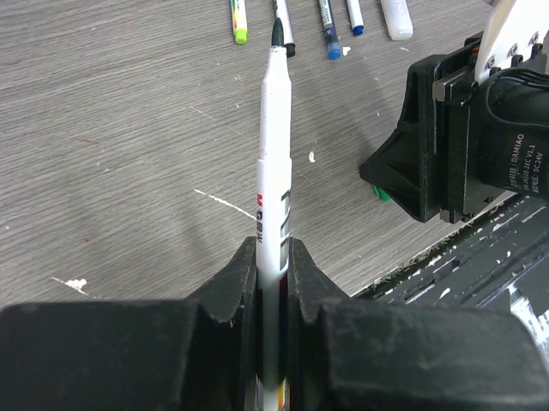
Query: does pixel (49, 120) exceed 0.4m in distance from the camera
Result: no
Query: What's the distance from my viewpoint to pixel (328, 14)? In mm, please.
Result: Maybe 283mm.
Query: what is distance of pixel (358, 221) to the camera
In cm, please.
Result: 27.9cm.
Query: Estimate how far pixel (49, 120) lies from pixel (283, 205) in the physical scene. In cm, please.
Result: Estimated: 20.1cm.
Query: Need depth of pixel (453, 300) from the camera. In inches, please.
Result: The depth is 11.8in.
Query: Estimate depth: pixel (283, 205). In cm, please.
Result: About 9.6cm.
